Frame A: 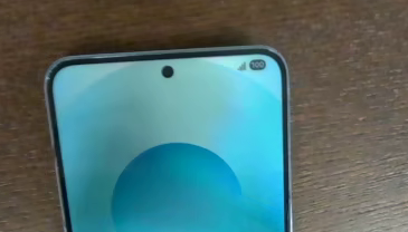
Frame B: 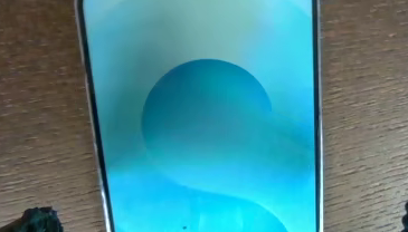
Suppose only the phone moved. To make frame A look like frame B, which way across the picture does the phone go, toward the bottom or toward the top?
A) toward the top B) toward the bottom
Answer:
A
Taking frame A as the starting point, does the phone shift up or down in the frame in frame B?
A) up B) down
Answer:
A
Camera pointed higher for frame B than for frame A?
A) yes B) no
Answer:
B
